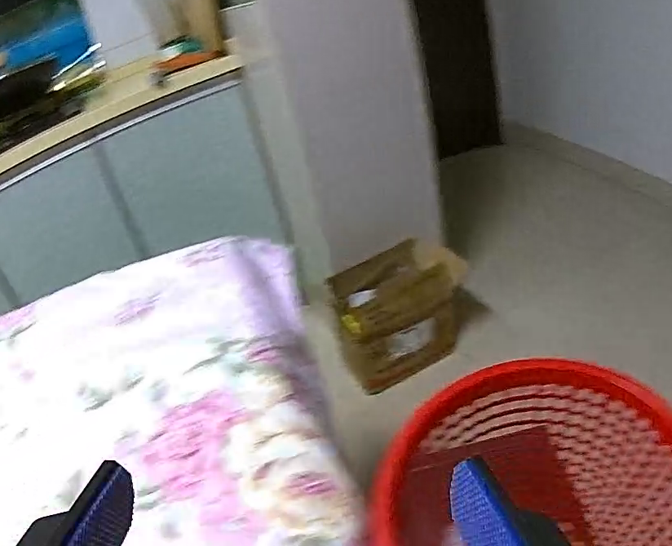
how far away is the cardboard box at (400, 317) from the red basket at (656, 407)
Measure in inches. 34.2 inches
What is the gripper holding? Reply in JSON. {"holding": null}
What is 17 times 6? 17 times 6 is 102.
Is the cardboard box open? Yes, the cardboard box is open.
Could you check if the cardboard box at (400, 317) is closer to the camera than 100 inches? (yes/no) yes
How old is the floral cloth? Can't tell from the photo.
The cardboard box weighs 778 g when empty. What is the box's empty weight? 778 g
